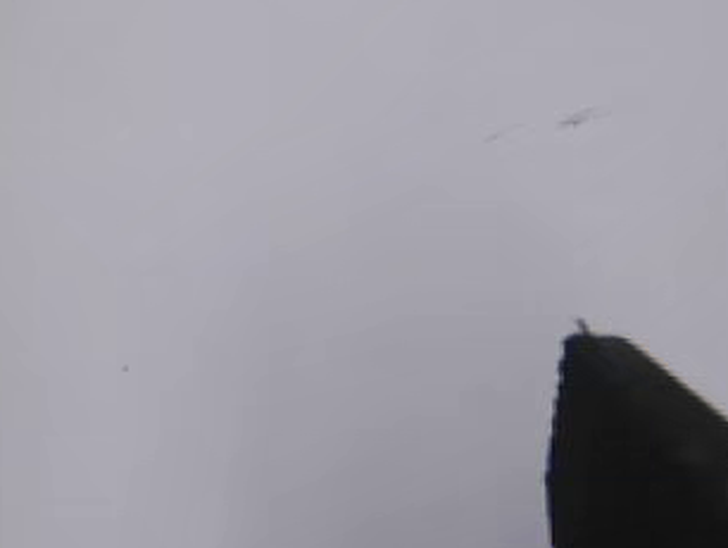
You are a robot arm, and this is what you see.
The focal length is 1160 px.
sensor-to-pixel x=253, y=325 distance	0.351 metres
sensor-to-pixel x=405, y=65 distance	0.396 metres
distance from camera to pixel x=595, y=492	0.111 metres
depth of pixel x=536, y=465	0.329 metres
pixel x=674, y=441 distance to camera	0.098 metres
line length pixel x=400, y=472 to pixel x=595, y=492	0.220 metres
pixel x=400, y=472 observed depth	0.328 metres
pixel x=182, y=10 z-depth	0.411 metres
